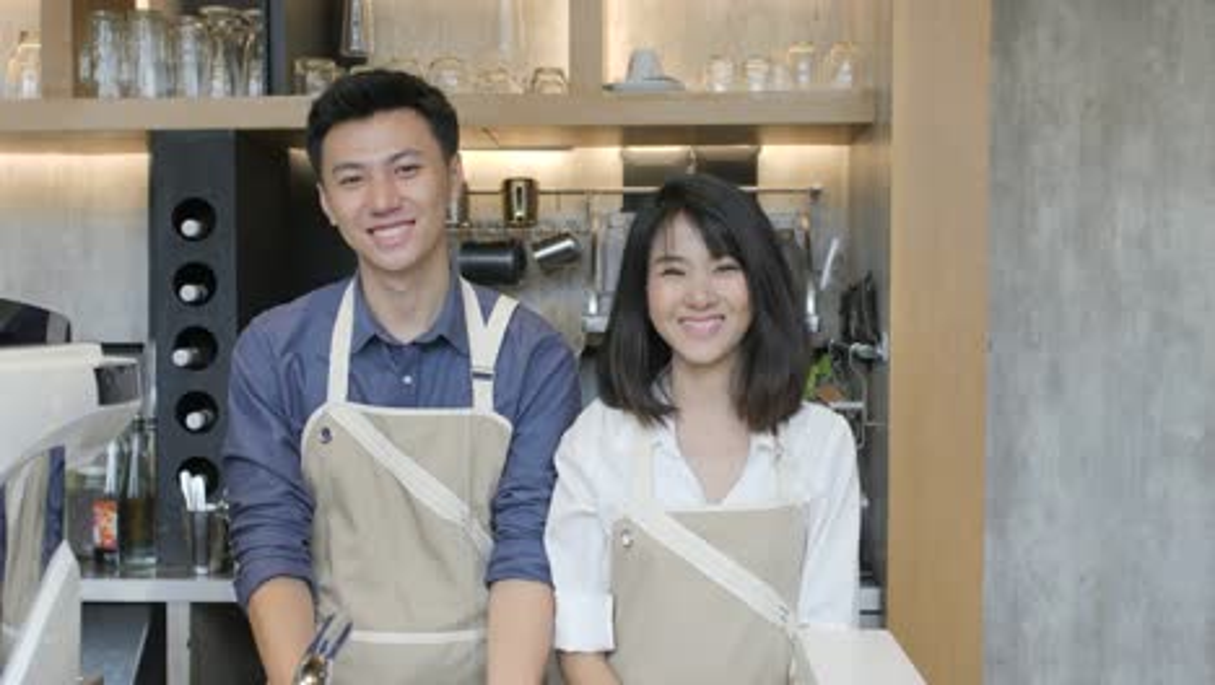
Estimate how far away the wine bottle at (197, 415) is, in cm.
288.9
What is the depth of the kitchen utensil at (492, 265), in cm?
318.2
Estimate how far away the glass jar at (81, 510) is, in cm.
295.2
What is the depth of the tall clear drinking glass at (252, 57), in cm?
298.2
